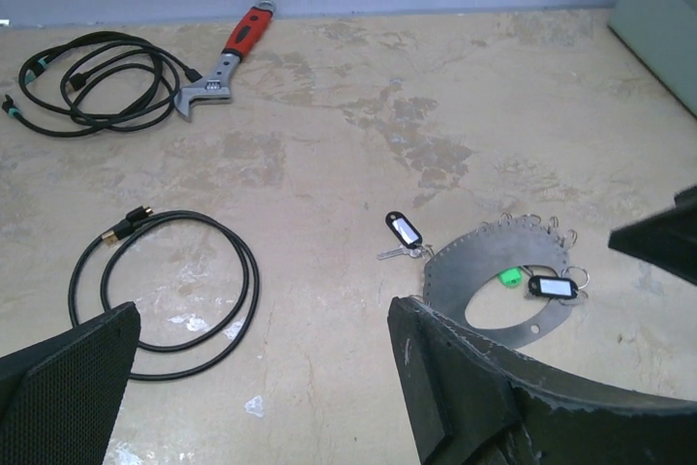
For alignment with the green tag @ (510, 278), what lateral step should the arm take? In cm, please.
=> Right: 22.8 centimeters
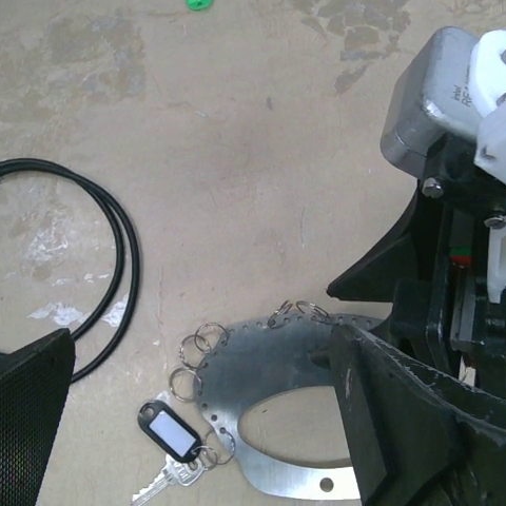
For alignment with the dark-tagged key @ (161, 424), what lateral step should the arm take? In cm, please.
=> Left: 3.9 centimeters
